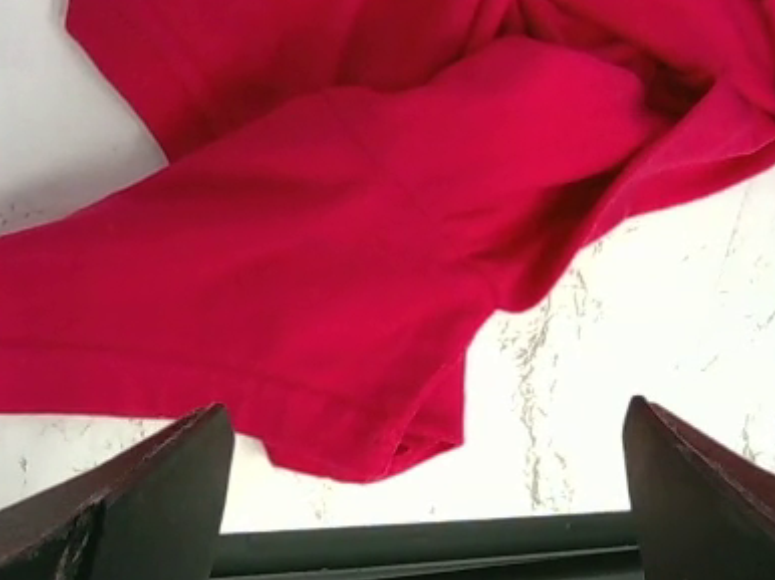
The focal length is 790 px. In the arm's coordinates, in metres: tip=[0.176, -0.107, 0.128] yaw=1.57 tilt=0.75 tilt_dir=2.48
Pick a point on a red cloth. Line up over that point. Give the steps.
Red cloth: pixel (416, 63)
Going straight down, the gripper lands at: (249, 295)
Offset right in the image ~ 0.057 m
Offset up in the image ~ 0.066 m
Image right, in the arm's axes = (cos(yaw), sin(yaw)) = (cos(1.57), sin(1.57)) = (0.001, 1.000)
Image up, in the arm's axes = (-sin(yaw), cos(yaw)) = (-1.000, 0.001)
Move = offset right * image right + offset up * image up = 0.057 * (0.001, 1.000) + 0.066 * (-1.000, 0.001) = (-0.066, 0.057) m
New position = tip + move = (0.176, -0.107) + (-0.066, 0.057) = (0.110, -0.050) m
Length of the move = sqrt((-0.066)**2 + 0.057**2) = 0.087 m
Lined up to begin with (within 0.02 m)? 0.087 >= 0.02, so no
